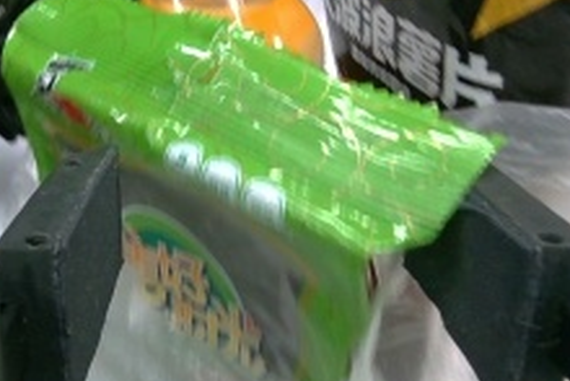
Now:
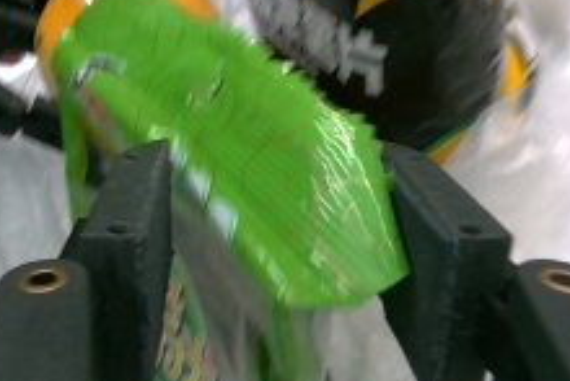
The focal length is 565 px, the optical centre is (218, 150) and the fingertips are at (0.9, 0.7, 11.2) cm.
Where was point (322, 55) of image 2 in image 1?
[421, 77]
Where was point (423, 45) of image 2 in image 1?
[554, 71]
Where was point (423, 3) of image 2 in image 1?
[559, 25]
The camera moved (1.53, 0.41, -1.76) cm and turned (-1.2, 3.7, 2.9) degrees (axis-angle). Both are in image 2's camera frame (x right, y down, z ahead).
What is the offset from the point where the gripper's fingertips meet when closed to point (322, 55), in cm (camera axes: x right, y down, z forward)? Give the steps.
Match in image 1: (421, 77)
Lens distortion: small
With the camera's turn undone = (421, 77) rotated by (1.2, -3.7, -2.9) degrees = (377, 57)
Parallax in x = 377 − 322 = 55 px
Pixels from centre = 377 − 218 = 159 px
Depth = (focal length × move right − pixels from centre × move ahead) / parallax = (565 × 1.53 − 159 × (-1.76)) / 55 = (864.45 − (-279.84)) / 55 = 1144.29 / 55 = 20.8 cm
Right of the camera = (x − centre x) × depth / focal length = (322 − 218) × 20.8 / 565 = 3.8 cm
Down from the camera = (y − centre y) × depth / focal length = (55 − 150) × 20.8 / 565 = -3.5 cm
Offset = (right, down, depth) − fingertips = (3.8, -3.5, 20.8) − (0.9, 0.7, 11.2) = (2.9, -4.2, 9.6) cm
Would the fingertips close on that exact spot? no
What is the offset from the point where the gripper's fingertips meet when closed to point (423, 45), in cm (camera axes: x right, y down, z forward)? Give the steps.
Match in image 1: (554, 71)
Lens distortion: small
With the camera's turn undone = (554, 71) rotated by (1.2, -3.7, -2.9) degrees = (503, 46)
Parallax in x = 503 − 423 = 80 px
Pixels from centre = 503 − 218 = 285 px
Depth = (focal length × move right − pixels from centre × move ahead) / parallax = (565 × 1.53 − 285 × (-1.76)) / 80 = (864.45 − (-501.6)) / 80 = 1366.05 / 80 = 17.1 cm
Right of the camera = (x − centre x) × depth / focal length = (423 − 218) × 17.1 / 565 = 6.2 cm
Down from the camera = (y − centre y) × depth / focal length = (45 − 150) × 17.1 / 565 = -3.2 cm
Offset = (right, down, depth) − fingertips = (6.2, -3.2, 17.1) − (0.9, 0.7, 11.2) = (5.3, -3.9, 5.9) cm
Would the fingertips close on that exact spot? no
